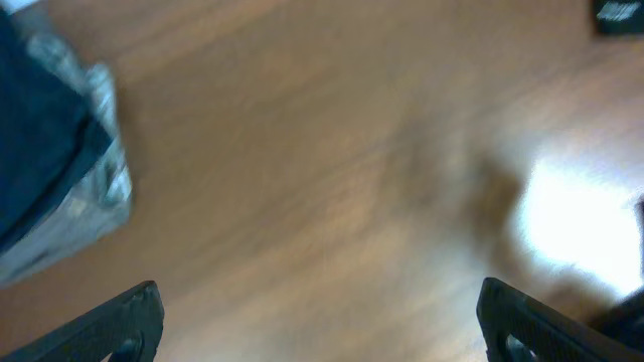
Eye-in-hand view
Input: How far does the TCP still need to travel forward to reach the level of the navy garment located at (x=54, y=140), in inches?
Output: 11 in
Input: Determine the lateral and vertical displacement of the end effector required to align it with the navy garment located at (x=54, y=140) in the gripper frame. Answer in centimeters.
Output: left by 30 cm / down by 4 cm
